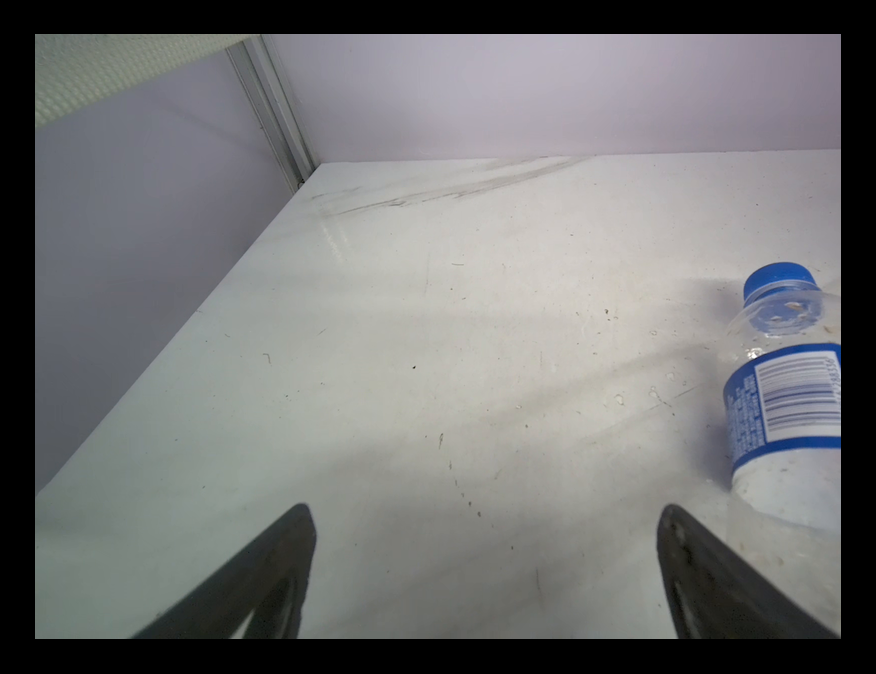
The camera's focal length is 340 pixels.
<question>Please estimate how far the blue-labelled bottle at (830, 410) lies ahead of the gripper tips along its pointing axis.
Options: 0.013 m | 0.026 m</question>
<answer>0.026 m</answer>
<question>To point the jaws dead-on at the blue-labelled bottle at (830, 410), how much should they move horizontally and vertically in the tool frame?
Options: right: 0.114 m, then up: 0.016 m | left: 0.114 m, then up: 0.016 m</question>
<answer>right: 0.114 m, then up: 0.016 m</answer>
